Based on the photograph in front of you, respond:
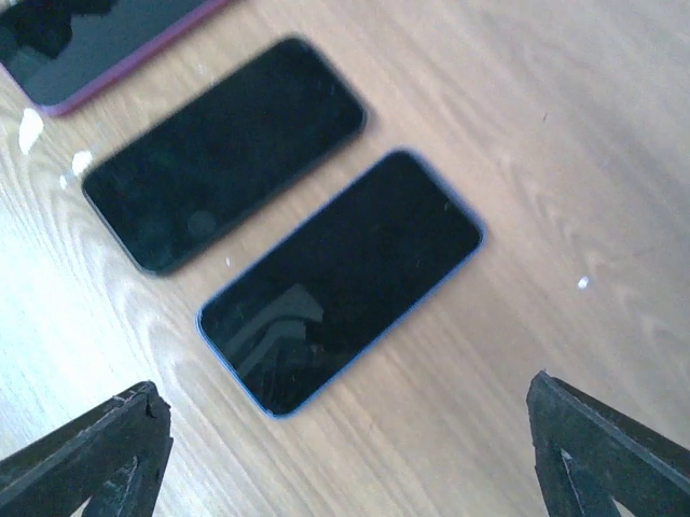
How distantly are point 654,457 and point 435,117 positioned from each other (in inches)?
8.43

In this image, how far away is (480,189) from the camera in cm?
23.7

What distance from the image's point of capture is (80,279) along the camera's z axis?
0.708ft

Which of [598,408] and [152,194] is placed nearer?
[598,408]

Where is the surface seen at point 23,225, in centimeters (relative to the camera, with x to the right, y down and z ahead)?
(-17.0, -1.8, 21.9)

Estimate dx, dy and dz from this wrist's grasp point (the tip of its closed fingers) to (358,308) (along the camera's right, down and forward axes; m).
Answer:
(0.006, -0.008, 0.121)

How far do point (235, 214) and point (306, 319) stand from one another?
65 millimetres

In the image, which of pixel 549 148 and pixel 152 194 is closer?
pixel 152 194

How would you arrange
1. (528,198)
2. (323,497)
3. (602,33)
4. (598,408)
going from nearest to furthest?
(598,408), (323,497), (528,198), (602,33)

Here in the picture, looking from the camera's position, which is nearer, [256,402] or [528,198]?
[256,402]

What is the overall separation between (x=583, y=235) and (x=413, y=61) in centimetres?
14.0

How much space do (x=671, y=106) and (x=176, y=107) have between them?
0.293 metres

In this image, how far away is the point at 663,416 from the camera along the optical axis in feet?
0.728

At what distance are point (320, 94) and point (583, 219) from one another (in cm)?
16.4

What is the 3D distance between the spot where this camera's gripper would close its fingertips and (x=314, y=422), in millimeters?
127

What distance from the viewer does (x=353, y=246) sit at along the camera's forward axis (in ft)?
0.724

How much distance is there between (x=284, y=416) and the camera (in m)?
0.208

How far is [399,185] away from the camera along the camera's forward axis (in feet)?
0.746

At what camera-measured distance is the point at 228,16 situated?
0.806 ft

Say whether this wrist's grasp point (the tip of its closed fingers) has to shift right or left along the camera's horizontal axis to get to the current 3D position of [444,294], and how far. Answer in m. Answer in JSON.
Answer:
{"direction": "right", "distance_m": 0.052}

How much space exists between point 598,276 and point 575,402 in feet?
0.605

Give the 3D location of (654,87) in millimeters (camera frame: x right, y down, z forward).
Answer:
(188, -105, 255)

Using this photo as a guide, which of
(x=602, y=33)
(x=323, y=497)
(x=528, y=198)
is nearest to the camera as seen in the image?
(x=323, y=497)

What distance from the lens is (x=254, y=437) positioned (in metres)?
0.208

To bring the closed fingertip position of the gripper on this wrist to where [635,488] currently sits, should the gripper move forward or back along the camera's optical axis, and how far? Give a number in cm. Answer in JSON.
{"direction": "back", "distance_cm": 3.4}

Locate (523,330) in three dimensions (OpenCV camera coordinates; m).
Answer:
(0.095, 0.038, 0.225)

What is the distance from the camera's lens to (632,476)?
6.2 centimetres
